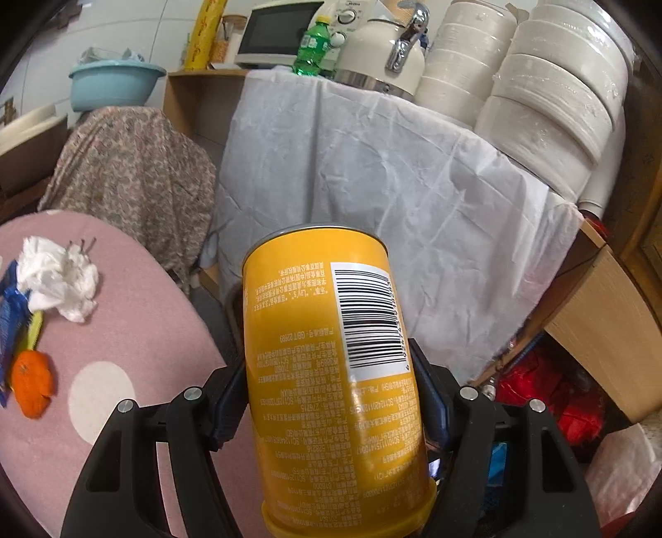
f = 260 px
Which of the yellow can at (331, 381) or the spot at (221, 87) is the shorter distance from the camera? The yellow can at (331, 381).
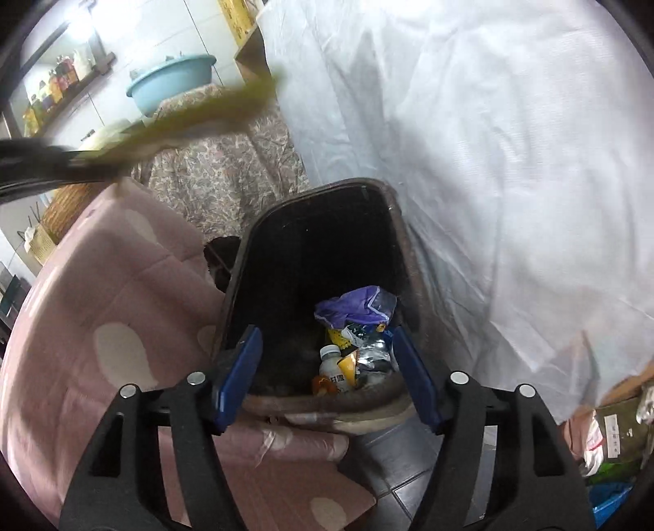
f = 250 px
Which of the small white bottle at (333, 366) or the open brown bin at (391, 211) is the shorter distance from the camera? The open brown bin.
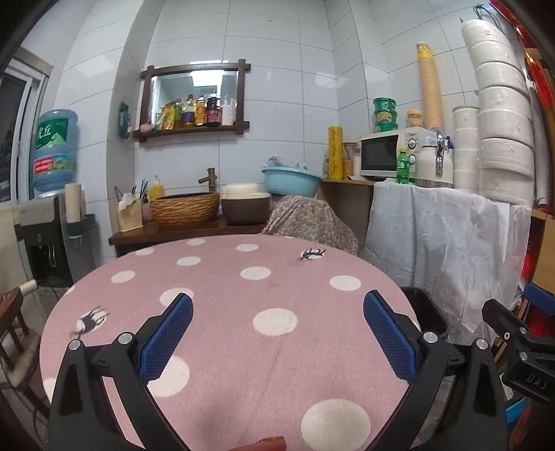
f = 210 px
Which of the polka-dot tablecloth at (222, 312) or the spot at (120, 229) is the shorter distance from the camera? The polka-dot tablecloth at (222, 312).
